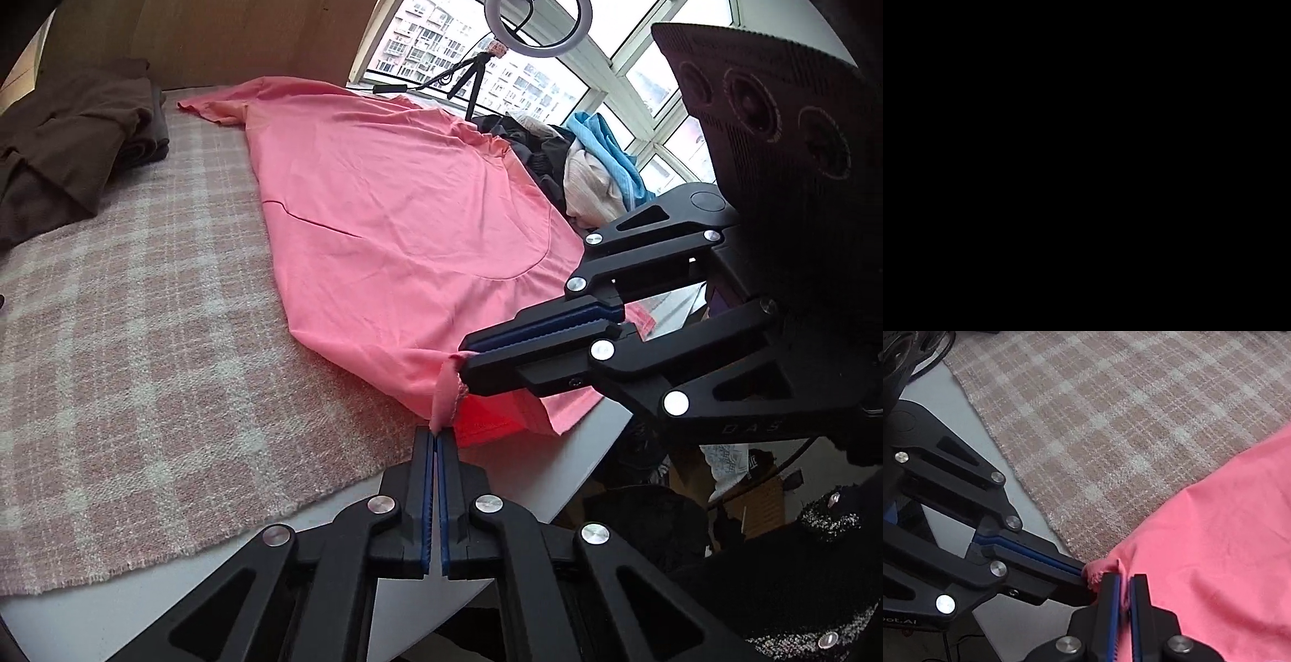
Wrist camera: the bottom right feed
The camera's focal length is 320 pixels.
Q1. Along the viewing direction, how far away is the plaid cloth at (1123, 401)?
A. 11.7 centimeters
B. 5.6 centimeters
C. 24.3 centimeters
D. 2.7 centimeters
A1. C.

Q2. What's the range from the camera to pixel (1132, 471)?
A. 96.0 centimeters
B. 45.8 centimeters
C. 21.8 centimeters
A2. C.

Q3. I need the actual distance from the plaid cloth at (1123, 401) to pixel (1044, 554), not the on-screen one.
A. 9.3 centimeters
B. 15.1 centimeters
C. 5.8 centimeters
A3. B.

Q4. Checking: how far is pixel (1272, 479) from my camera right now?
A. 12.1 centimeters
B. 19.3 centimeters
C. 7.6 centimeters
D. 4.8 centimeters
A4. B.

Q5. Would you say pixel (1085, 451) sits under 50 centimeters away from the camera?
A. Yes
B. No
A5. A.

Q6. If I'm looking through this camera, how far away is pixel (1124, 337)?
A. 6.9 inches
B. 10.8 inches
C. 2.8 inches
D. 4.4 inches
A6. B.

